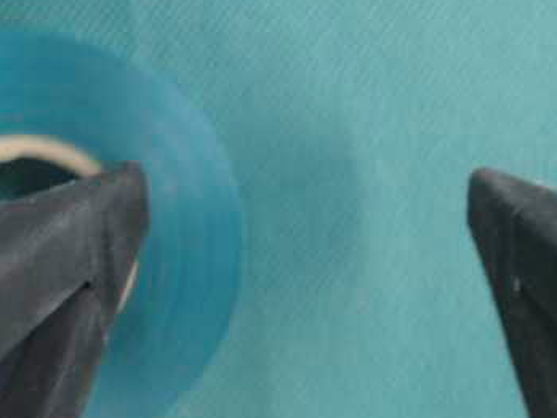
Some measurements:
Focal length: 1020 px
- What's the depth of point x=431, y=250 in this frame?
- roughly 7.3 in
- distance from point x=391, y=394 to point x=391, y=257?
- roughly 1.0 in
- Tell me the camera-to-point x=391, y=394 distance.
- roughly 7.4 in
